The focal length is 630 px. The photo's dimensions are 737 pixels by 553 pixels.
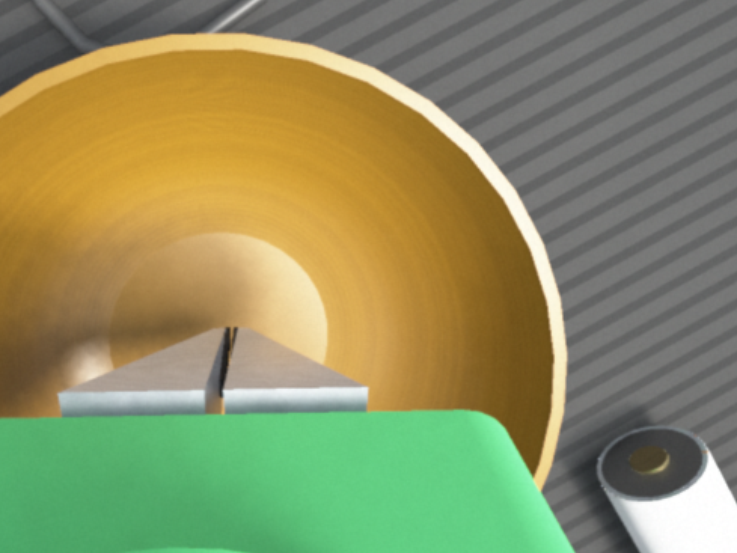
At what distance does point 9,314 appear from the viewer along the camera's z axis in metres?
0.156

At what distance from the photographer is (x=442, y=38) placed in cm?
18.9

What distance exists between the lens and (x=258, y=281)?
0.610 ft

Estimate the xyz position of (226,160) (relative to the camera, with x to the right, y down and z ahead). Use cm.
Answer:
(-3.9, -3.1, 16.6)

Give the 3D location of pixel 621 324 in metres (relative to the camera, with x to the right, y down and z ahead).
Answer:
(0.082, 0.016, 0.225)

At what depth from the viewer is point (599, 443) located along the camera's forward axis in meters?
0.232

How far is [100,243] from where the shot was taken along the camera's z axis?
0.553 feet

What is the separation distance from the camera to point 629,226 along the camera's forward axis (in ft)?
0.714

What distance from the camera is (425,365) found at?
0.617 ft

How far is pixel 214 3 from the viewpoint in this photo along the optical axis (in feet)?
0.558
